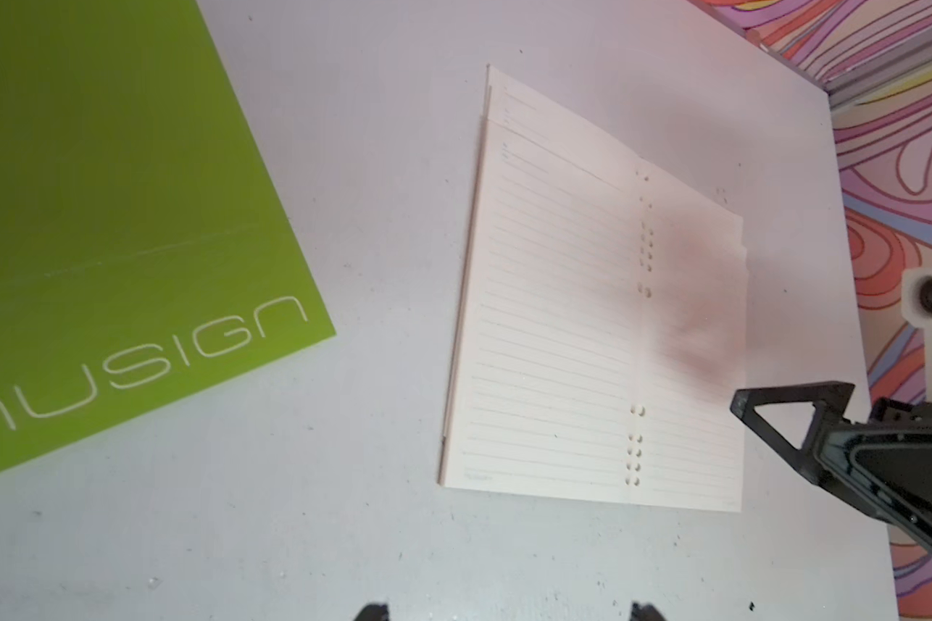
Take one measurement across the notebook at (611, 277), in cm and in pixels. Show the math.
Real span ~ 25.4 cm
Endpoints: (589, 499), (625, 146)
Span in the image = sqrt((625 - 589)**2 + (499 - 146)**2) = 355 px
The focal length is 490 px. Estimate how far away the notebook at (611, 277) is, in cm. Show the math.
Distance = focal length * real span / span in the image = 490 * 25.4 / 355 = 35.1 cm
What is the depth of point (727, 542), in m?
0.41
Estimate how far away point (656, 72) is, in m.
0.43
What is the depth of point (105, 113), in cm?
18.0
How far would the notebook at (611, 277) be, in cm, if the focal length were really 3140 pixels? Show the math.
Distance = focal length * real span / span in the image = 3140 * 25.4 / 355 = 224.7 cm
